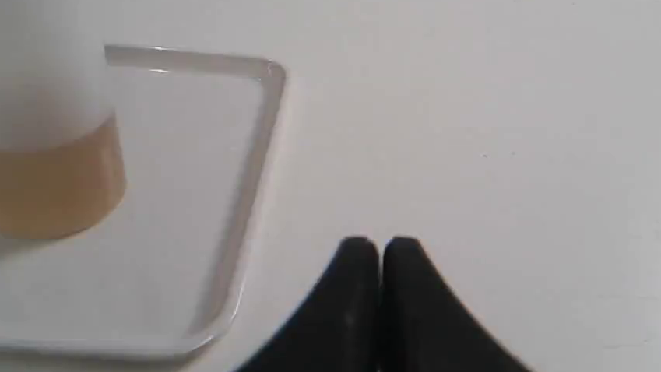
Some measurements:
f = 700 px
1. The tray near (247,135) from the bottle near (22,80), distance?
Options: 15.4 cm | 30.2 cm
15.4 cm
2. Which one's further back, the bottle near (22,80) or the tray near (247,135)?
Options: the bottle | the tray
the tray
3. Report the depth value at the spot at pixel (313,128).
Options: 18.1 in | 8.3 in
18.1 in
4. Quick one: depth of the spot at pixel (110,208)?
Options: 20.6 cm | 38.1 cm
38.1 cm
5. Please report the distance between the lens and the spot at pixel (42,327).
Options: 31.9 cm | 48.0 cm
31.9 cm
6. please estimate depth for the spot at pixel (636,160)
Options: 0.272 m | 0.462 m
0.462 m
